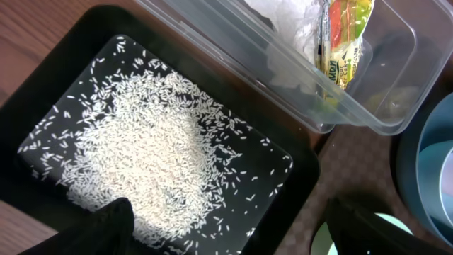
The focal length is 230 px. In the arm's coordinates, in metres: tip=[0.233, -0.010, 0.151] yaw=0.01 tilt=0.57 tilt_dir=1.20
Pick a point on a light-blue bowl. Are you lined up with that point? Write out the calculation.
Light-blue bowl: at (420, 132)
Spot straight below the gripper: (193, 168)
Error right in the image ~ 0.253 m
Error up in the image ~ 0.041 m
Image right, in the arm's axes = (cos(yaw), sin(yaw)) = (cos(0.01), sin(0.01)) = (1.000, 0.010)
Image up, in the arm's axes = (-sin(yaw), cos(yaw)) = (-0.010, 1.000)
Move = error right * image right + error up * image up = 0.253 * (1.000, 0.010) + 0.041 * (-0.010, 1.000) = (0.253, 0.044) m
Target = tip + move = (0.233, -0.010) + (0.253, 0.044) = (0.486, 0.034) m
Length of the move = sqrt(0.253**2 + 0.044**2) = 0.257 m
Lined up (within 0.02 m)? 0.257 >= 0.02, so no
